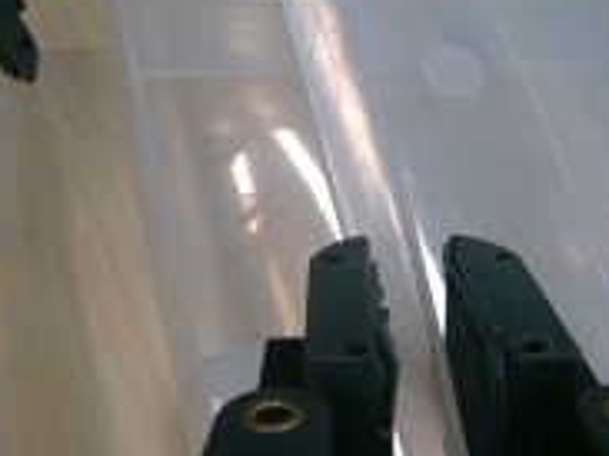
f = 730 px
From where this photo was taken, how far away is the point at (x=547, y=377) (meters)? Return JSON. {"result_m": 0.071}
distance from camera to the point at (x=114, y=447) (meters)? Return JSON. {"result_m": 0.255}
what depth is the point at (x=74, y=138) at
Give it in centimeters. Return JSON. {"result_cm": 30.7}
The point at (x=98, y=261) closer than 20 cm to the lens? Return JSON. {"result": false}
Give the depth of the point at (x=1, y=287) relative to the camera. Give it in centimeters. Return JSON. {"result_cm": 27.0}
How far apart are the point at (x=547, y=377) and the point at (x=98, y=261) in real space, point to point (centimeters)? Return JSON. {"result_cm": 23.8}
